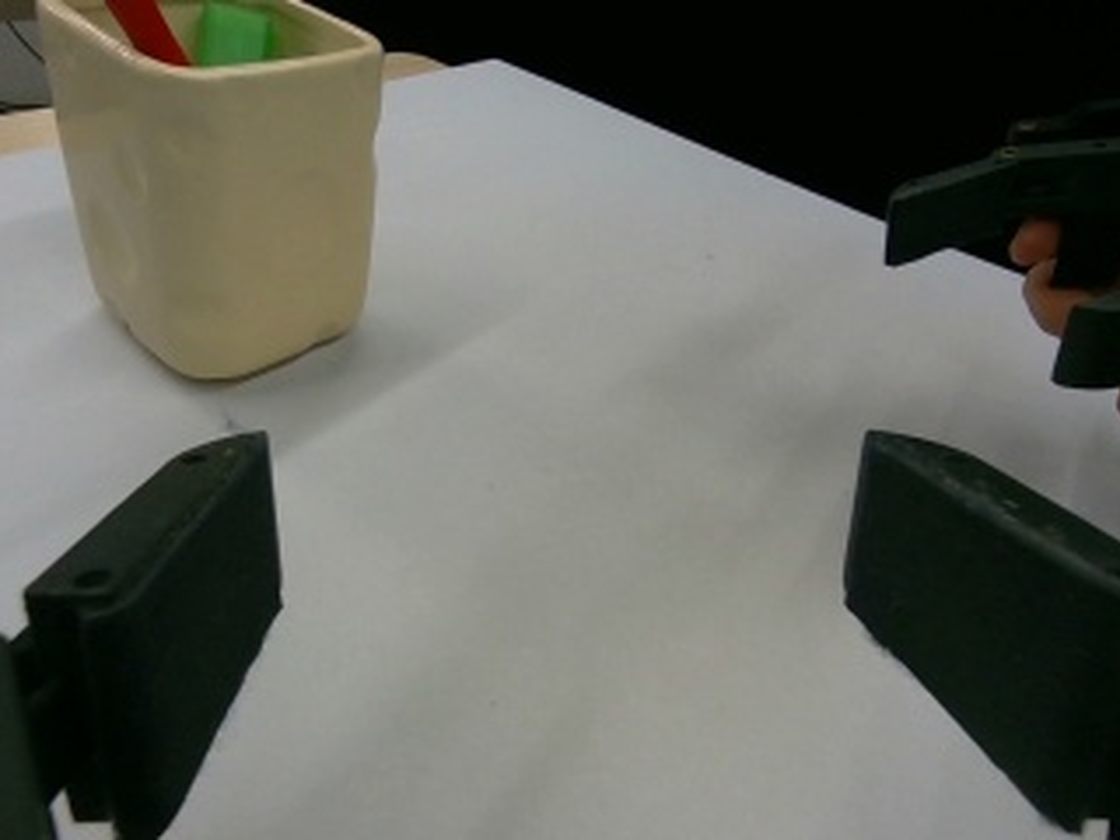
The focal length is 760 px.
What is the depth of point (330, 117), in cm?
23.1
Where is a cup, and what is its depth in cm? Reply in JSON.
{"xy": [218, 152], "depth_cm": 20.9}
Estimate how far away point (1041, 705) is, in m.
0.069
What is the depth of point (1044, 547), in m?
0.069
